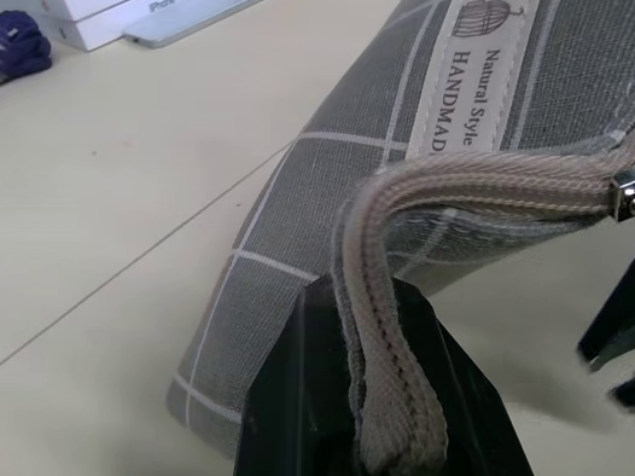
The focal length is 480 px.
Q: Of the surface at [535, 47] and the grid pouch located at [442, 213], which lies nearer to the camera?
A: the grid pouch located at [442, 213]
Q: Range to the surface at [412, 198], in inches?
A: 2.7 in
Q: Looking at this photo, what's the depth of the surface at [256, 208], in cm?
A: 13.3 cm
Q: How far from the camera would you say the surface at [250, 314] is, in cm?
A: 11.5 cm
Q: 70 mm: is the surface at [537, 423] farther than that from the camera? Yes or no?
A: yes
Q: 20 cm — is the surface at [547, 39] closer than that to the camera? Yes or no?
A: yes
